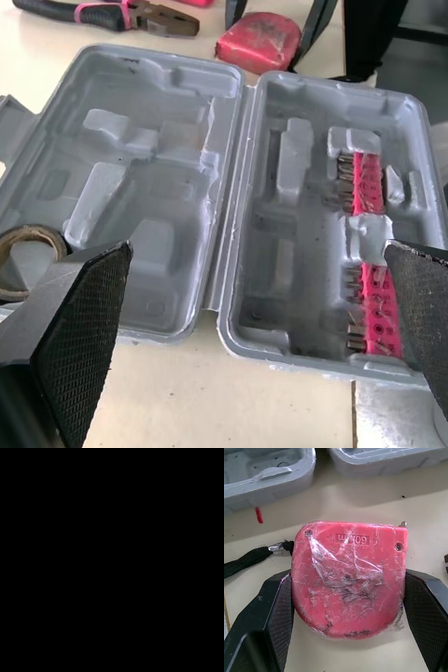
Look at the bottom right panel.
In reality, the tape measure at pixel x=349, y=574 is 0.06 m wide.
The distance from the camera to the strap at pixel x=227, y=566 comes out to 0.10 m.
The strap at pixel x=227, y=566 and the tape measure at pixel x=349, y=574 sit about 0.07 m from each other.
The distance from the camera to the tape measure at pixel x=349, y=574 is 0.09 m.
